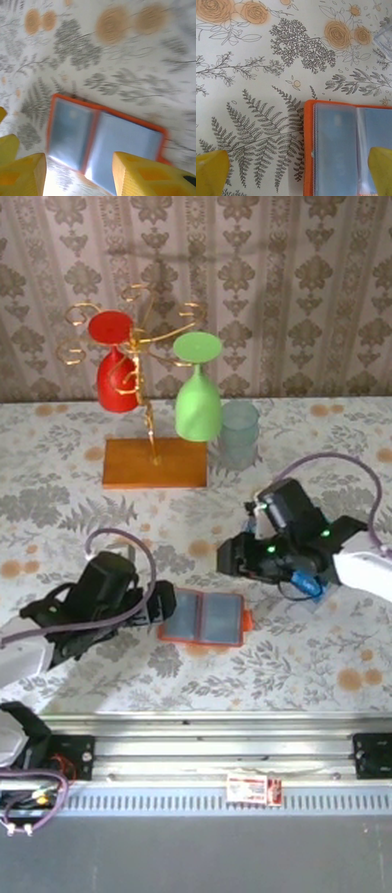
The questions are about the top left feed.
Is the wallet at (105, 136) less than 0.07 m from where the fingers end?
no

